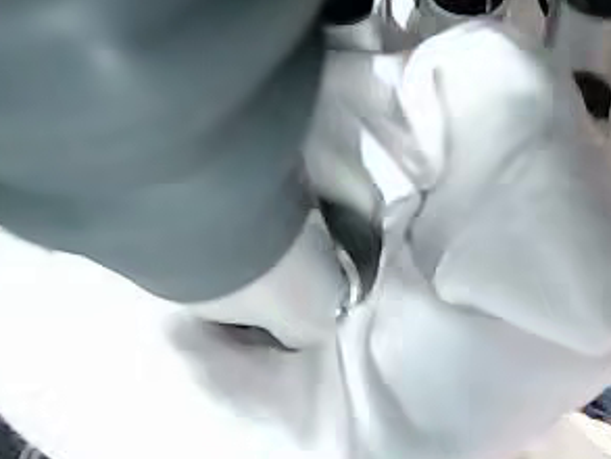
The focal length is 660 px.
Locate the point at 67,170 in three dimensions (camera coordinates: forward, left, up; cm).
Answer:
(6.4, 2.1, 0.5)

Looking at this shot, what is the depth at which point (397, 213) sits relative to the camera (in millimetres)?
101

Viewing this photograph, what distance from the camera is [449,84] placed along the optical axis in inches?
3.84

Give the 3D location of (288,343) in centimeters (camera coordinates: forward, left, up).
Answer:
(9.8, 0.2, -1.7)

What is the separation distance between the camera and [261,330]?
9.8cm

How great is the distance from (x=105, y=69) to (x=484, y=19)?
61 mm

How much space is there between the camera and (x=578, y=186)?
0.297 ft

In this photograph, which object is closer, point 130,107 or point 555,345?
point 130,107

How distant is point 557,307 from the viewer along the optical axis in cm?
8.8

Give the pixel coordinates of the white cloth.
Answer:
(455,295)

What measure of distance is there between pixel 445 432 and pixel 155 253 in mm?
51

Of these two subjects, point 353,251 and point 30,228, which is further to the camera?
point 353,251

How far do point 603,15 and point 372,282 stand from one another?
0.192 ft

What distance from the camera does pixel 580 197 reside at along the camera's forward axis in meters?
0.090

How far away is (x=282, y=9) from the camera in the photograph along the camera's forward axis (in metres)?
0.071

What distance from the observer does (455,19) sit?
108 millimetres

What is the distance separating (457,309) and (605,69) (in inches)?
2.02
